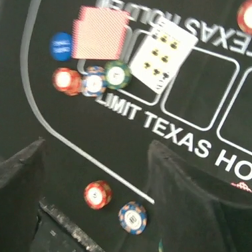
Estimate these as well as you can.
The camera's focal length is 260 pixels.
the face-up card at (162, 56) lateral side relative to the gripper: right
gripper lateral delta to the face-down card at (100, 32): 0.3 centimetres right
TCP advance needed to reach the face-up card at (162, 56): 20.9 centimetres
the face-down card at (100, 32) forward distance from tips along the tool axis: 28.4 centimetres
